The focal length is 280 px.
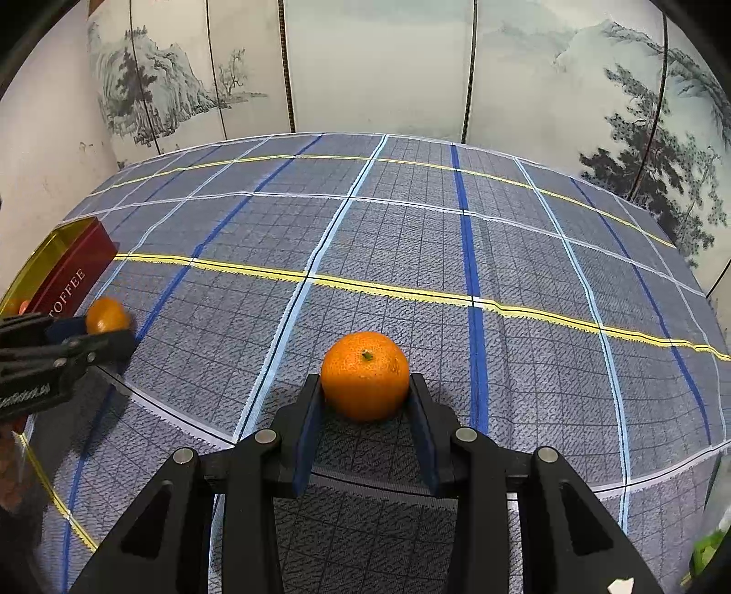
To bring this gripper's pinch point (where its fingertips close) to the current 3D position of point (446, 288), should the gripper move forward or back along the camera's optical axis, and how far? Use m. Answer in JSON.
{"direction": "forward", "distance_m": 0.038}

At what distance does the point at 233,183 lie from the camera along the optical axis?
0.926 feet

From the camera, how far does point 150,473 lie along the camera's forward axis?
92 mm

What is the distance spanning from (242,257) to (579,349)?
0.238 metres

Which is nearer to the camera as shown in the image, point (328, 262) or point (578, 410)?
point (578, 410)

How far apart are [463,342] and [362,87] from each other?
2.432 feet

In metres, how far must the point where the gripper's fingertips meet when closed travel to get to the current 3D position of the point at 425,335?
0.042

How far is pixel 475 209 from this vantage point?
0.756 feet

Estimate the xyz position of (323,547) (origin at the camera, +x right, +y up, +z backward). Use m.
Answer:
(-0.016, -0.094, -0.081)

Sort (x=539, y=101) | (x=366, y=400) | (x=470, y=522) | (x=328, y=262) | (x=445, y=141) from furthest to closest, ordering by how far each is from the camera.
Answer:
(x=539, y=101) > (x=445, y=141) > (x=328, y=262) > (x=366, y=400) > (x=470, y=522)

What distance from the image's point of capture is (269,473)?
0.064 meters

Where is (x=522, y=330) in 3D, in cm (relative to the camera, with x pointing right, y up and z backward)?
(9.3, -1.2, -14.5)

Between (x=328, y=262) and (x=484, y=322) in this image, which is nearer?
(x=484, y=322)

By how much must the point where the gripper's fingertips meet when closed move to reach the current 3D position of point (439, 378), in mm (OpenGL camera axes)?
(35, 4, 0)

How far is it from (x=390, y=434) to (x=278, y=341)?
7.5 cm

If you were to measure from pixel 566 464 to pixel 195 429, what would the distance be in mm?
152

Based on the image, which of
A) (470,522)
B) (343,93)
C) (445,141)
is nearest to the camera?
(470,522)

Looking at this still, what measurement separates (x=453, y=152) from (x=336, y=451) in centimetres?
38.6

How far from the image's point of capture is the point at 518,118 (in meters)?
0.495

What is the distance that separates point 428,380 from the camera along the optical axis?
12.9 cm

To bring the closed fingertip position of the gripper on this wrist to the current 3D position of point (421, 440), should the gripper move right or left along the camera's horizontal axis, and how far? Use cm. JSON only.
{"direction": "right", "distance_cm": 1.8}

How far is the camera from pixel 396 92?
56.3 cm

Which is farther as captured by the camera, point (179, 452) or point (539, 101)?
point (539, 101)

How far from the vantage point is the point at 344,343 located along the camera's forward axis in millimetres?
114

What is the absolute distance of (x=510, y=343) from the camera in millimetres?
140

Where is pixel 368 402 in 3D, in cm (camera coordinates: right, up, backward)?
(0.2, -3.5, -10.2)

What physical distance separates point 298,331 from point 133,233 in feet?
0.870
